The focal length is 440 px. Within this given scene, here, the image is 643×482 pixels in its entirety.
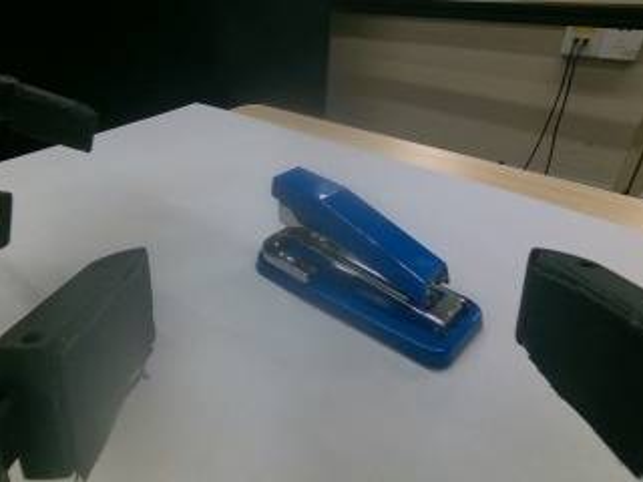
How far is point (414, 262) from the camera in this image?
220mm

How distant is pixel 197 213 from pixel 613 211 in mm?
344

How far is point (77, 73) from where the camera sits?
0.751 m

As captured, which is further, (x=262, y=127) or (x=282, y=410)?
(x=262, y=127)

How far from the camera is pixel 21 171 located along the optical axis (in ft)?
1.352

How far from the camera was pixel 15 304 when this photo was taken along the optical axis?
0.250 meters

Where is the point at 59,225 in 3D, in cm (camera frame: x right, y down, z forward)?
(-20.3, -1.2, 32.5)

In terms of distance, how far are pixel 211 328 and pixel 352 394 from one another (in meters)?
0.085

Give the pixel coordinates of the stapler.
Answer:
(362, 264)

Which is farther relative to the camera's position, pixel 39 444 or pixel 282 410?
pixel 282 410

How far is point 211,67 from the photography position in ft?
3.228

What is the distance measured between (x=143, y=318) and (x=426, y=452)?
139 mm

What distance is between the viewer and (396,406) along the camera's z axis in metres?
0.195

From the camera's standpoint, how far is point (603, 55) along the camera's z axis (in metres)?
1.184

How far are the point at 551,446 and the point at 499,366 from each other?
0.041m

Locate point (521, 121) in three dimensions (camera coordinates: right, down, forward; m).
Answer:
(0.600, -0.361, 1.348)

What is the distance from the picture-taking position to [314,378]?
0.680 feet

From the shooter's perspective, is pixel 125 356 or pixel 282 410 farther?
pixel 282 410
